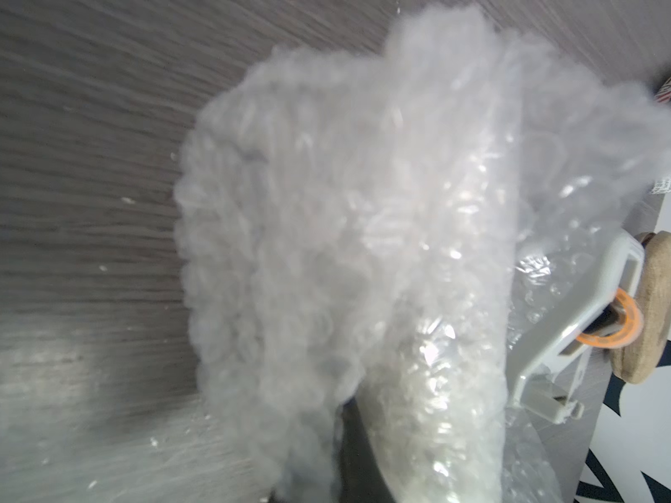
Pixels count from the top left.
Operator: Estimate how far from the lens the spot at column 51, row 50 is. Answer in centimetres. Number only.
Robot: 6.1
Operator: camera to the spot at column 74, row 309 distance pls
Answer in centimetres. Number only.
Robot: 7.4
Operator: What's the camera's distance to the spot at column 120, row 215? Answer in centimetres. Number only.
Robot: 7.5
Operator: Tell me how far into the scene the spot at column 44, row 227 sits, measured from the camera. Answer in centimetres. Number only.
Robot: 6.7
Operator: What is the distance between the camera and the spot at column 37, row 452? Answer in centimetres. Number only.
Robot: 7.6
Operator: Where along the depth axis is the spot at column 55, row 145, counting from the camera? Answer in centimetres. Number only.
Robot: 6.5
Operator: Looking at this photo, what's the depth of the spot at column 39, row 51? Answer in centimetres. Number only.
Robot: 6.0
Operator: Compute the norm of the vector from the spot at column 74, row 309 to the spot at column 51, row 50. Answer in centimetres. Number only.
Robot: 6.0
